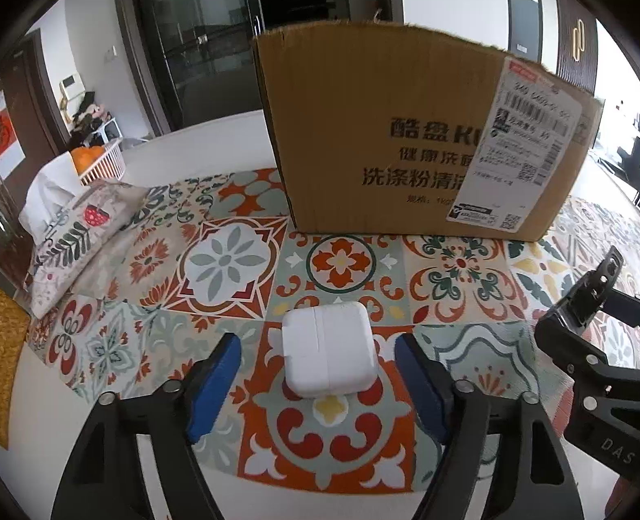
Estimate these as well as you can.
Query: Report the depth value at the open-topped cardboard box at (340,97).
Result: The open-topped cardboard box at (340,97) sits about 0.112 m away.
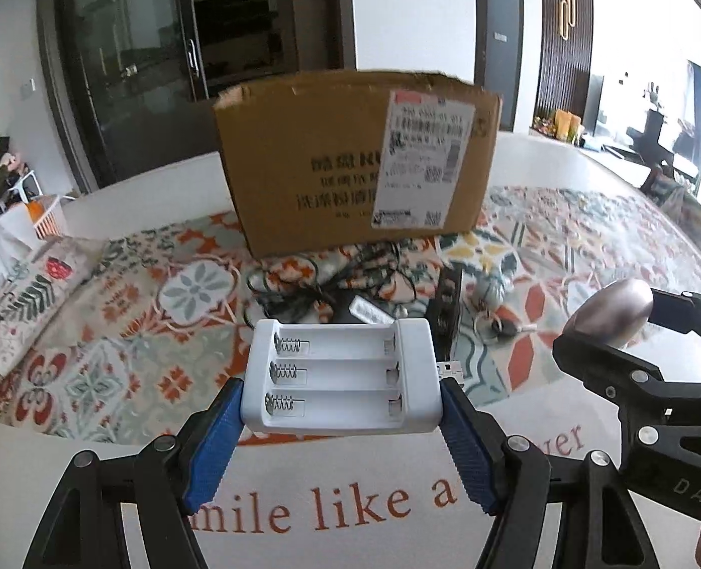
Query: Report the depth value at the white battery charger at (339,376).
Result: The white battery charger at (339,376) sits about 0.120 m away.
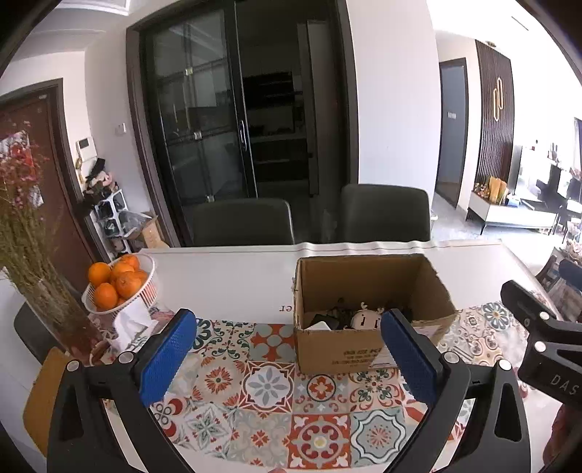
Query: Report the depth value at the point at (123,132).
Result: The point at (123,132) sits about 1.241 m away.
